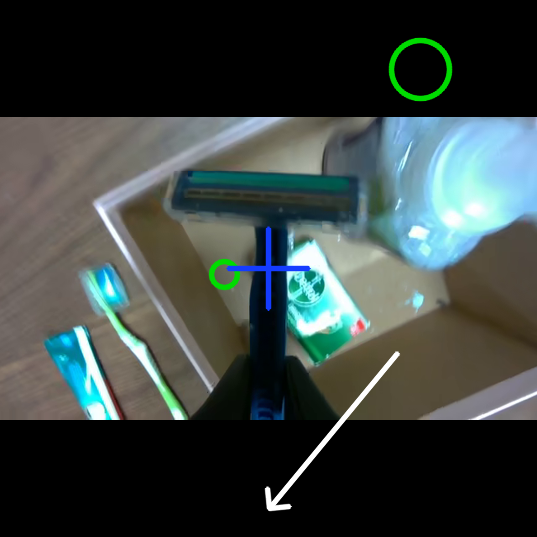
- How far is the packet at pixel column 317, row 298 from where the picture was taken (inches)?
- Approximately 8.3 in.
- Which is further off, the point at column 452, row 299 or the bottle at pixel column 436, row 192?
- The point at column 452, row 299.
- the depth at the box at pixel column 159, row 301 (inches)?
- Approximately 5.1 in.
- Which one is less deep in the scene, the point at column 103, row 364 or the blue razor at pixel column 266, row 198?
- The blue razor at pixel column 266, row 198.
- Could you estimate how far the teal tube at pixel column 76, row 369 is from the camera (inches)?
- Approximately 9.3 in.
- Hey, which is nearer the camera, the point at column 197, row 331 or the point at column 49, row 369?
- The point at column 197, row 331.
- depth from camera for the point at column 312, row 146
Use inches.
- Approximately 8.1 in.
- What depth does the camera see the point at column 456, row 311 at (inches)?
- Approximately 9.1 in.
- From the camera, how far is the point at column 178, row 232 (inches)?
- Approximately 7.9 in.
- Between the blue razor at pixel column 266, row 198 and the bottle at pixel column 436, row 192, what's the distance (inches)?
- Approximately 2.7 in.
